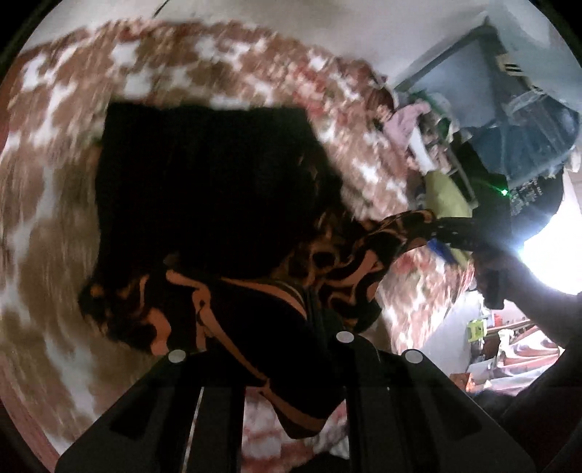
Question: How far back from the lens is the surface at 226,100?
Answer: 0.459 m

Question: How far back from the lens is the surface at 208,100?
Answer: 0.427 m

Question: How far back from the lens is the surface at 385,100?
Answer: 0.968 m

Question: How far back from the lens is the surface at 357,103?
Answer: 0.857 m

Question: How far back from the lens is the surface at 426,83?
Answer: 1.024 m

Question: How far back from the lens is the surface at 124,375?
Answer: 0.180 m

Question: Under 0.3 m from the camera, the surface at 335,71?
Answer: No

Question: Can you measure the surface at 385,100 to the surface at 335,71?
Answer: 0.347 m

